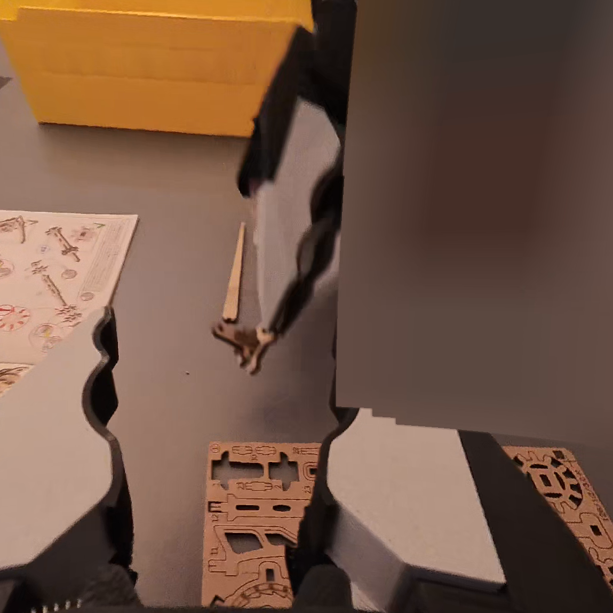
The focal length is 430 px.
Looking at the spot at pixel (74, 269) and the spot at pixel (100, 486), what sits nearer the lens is the spot at pixel (100, 486).
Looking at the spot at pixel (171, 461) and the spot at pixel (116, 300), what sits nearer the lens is the spot at pixel (171, 461).
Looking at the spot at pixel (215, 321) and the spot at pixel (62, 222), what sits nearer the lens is the spot at pixel (215, 321).
